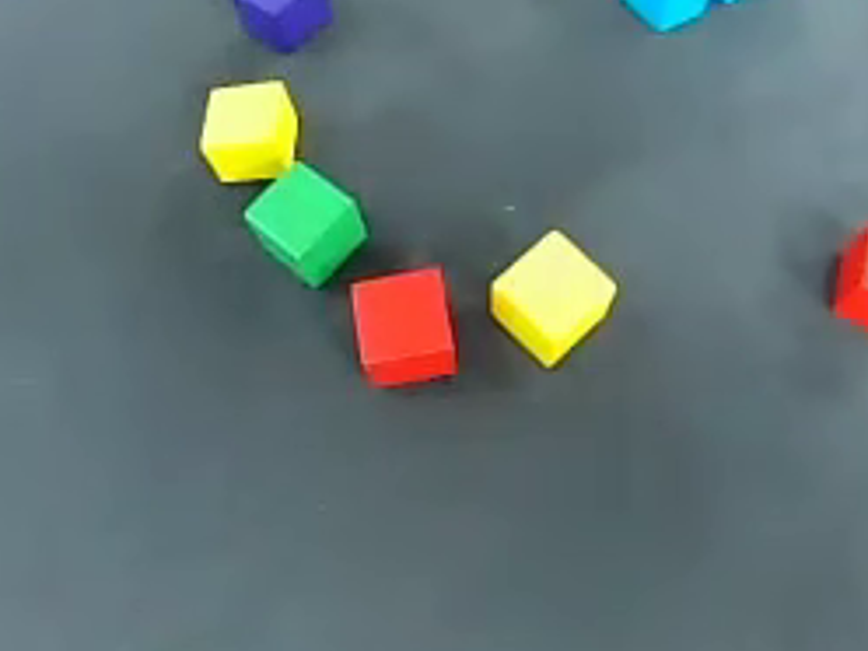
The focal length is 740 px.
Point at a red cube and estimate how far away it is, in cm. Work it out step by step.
Location: (404, 323)
Edges: (360, 336), (450, 321)
Size in the image = √((450 - 360)² + (336 - 321)²) = 91 px
Real size ≈ 3.0 cm
Distance from the camera = focal length · real size / size in the image = 740 · 3.0 / 91 = 24.4 cm
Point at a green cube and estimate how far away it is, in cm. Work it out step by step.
Location: (302, 218)
Edges: (275, 254), (339, 190)
Size in the image = √((339 - 275)² + (254 - 190)²) = 91 px
Real size ≈ 3.2 cm
Distance from the camera = focal length · real size / size in the image = 740 · 3.2 / 91 = 26.0 cm
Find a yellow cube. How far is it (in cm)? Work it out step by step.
Location: (551, 295)
Edges: (516, 260), (585, 330)
Size in the image = √((585 - 516)² + (330 - 260)²) = 98 px
Real size ≈ 3.3 cm
Distance from the camera = focal length · real size / size in the image = 740 · 3.3 / 98 = 24.9 cm
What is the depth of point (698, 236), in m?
0.28
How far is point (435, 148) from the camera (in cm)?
28.8
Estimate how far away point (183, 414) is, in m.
0.27
